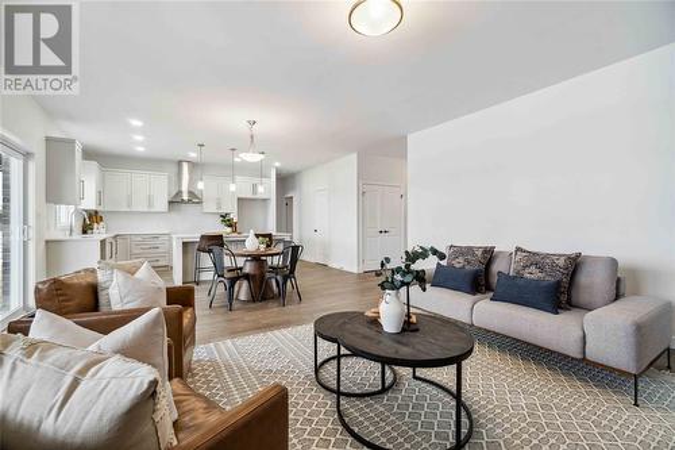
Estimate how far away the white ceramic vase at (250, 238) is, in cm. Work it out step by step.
Edges: (251, 229), (251, 250)
Physical size ~ 33.4 cm
Size in pixels = 250 - 229 = 21 px
Focal length ~ 310 px
Depth = focal length * physical size / size in pixels = 310 * 33.4 / 21 = 493.0 cm
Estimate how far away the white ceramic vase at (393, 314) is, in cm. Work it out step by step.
Edges: (392, 290), (392, 333)
Physical size ~ 26.7 cm
Size in pixels = 333 - 290 = 43 px
Depth = focal length * physical size / size in pixels = 310 * 26.7 / 43 = 192.5 cm
